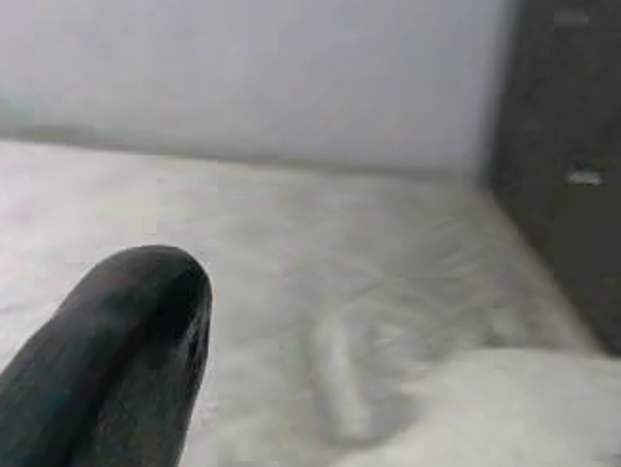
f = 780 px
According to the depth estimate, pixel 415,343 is 88 cm from the camera.
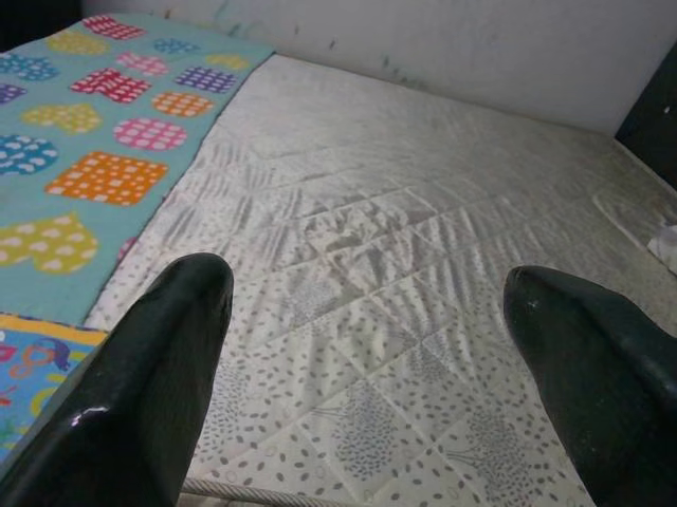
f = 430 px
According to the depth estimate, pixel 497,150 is 116 cm from the camera.
